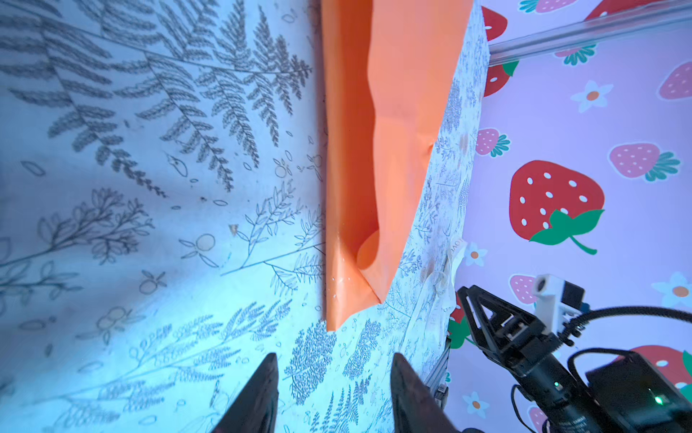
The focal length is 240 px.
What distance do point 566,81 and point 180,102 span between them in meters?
0.788

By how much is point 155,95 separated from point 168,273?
6.8 centimetres

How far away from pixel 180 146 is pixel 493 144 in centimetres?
73.9

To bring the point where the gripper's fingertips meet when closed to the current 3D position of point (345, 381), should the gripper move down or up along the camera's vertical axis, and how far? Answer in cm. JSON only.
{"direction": "down", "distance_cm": 9.5}

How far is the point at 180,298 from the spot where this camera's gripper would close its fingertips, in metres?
0.075

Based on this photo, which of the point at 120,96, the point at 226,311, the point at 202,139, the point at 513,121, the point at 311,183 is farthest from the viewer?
the point at 513,121

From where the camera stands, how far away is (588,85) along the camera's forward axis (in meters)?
0.528

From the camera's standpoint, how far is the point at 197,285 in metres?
0.116

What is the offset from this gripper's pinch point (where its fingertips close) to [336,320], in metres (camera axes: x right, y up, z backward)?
(0.001, -0.018, -0.095)

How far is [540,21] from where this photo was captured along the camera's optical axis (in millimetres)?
528

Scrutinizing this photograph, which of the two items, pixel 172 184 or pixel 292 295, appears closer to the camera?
pixel 172 184

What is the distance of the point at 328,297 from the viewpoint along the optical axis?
0.610ft

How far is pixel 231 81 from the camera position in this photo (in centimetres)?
11.5

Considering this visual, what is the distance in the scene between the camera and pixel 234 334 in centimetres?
13.6

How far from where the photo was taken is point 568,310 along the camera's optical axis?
322 mm

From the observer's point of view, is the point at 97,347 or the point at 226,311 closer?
the point at 97,347

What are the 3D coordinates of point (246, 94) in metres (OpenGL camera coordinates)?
(-0.045, 0.062, -0.122)

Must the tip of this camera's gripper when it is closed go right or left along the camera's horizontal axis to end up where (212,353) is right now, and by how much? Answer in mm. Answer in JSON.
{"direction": "left", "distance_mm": 64}

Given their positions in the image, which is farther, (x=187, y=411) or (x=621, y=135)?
(x=621, y=135)

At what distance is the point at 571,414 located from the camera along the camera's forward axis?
0.948ft

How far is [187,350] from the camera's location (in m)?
0.117

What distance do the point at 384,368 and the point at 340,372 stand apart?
116 millimetres

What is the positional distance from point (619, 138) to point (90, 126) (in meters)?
0.802

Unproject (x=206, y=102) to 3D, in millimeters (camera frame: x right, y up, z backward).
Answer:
(-58, 52, -108)

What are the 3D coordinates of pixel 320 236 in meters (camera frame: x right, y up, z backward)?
(-0.012, -0.007, -0.182)

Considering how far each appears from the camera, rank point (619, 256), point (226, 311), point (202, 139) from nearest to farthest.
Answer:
point (202, 139) → point (226, 311) → point (619, 256)

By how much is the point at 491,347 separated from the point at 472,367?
1.425ft
